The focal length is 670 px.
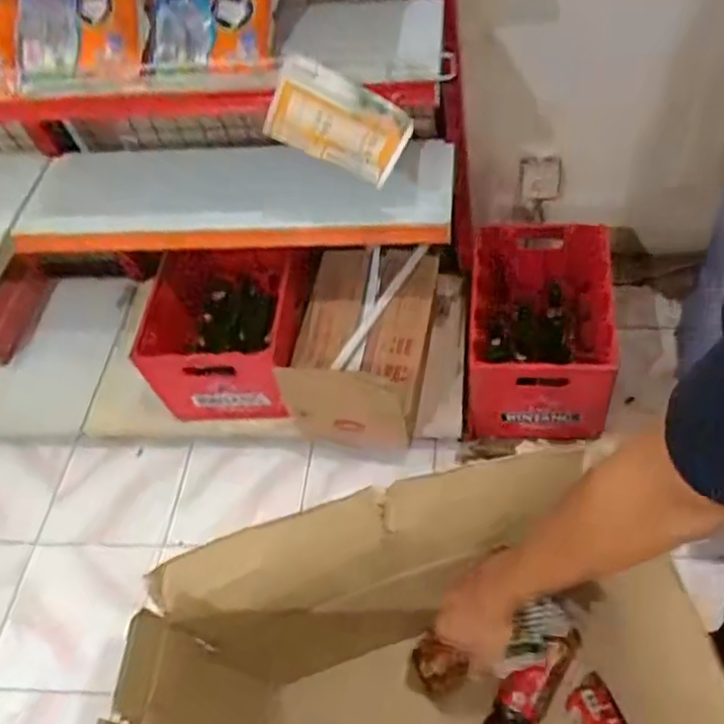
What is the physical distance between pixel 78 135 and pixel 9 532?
2.860 ft

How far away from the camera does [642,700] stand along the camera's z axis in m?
0.717

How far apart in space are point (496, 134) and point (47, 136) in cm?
93.0

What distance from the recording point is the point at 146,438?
1.601 meters

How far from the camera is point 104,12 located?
102.5 centimetres

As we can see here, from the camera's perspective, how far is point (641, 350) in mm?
1623

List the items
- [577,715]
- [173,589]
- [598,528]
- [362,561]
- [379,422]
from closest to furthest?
[598,528] < [173,589] < [362,561] < [577,715] < [379,422]

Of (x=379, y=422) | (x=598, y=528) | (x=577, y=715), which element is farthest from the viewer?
(x=379, y=422)

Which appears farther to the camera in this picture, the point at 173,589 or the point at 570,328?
the point at 570,328

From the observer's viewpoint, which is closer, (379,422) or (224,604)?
(224,604)

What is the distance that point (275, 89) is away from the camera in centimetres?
100.5

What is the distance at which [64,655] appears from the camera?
4.727 ft

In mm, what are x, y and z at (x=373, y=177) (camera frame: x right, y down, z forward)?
(25, -305, 1108)

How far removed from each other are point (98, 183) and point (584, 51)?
3.578ft

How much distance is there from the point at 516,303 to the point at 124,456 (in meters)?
0.962

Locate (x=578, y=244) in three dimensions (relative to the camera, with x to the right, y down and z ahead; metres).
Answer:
(0.475, -0.256, 1.403)

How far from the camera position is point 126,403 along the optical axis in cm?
154.9

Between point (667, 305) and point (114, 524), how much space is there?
4.716ft

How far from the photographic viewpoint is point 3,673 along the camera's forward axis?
1.442m

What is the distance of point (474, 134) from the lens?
140.8 cm

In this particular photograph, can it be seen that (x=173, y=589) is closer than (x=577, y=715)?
Yes

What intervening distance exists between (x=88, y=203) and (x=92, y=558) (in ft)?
2.616

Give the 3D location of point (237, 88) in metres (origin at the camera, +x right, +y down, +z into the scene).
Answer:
(-0.178, -0.407, 1.022)
